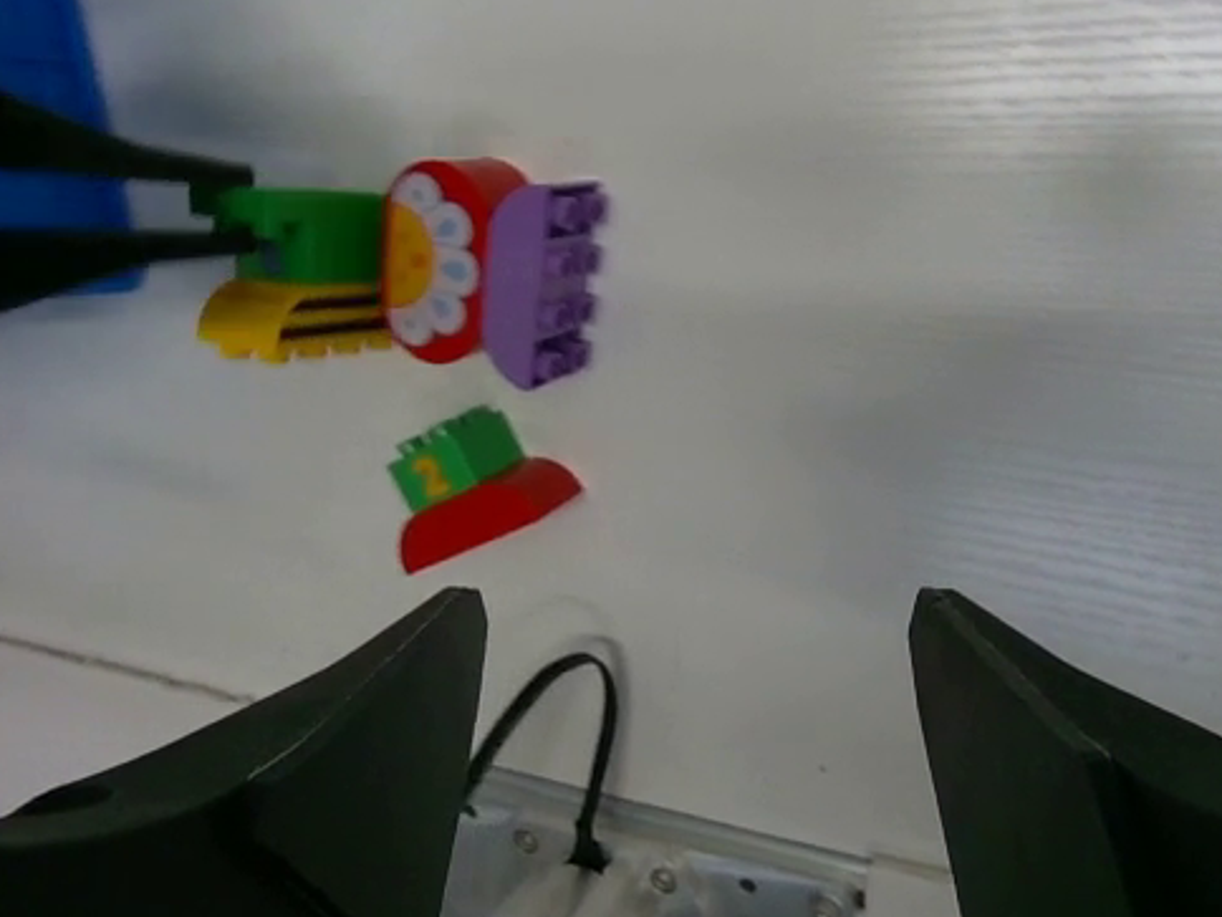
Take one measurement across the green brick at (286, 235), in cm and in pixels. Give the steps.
Actual size ~ 2.7 cm
Edge pixels: (285, 281), (288, 191)
Size in pixels = sqrt((288 - 285)**2 + (281 - 191)**2) = 90 px
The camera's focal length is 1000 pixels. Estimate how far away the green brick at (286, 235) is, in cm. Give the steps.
Distance = focal length * actual size / size in pixels = 1000 * 2.7 / 90 = 30.0 cm
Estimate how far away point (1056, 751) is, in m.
0.090
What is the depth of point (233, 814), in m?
0.073
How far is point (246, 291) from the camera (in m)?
0.308
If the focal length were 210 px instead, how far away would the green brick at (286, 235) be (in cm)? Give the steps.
Distance = focal length * actual size / size in pixels = 210 * 2.7 / 90 = 6.3 cm
